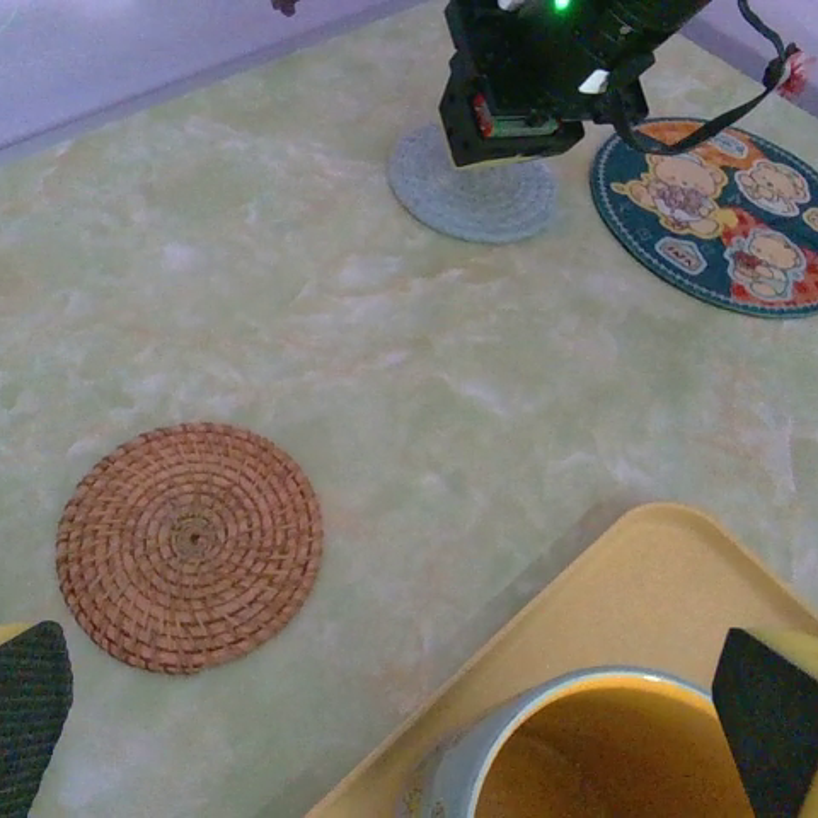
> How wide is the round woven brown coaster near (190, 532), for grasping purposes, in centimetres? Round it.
I'd say 11 centimetres.
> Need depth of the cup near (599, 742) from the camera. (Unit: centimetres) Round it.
21 centimetres.
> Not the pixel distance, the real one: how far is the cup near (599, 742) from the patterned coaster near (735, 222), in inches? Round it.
I'd say 14 inches.
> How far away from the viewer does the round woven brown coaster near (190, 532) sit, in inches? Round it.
Its depth is about 11 inches.
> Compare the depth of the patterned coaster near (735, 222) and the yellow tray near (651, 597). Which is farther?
I think the patterned coaster.
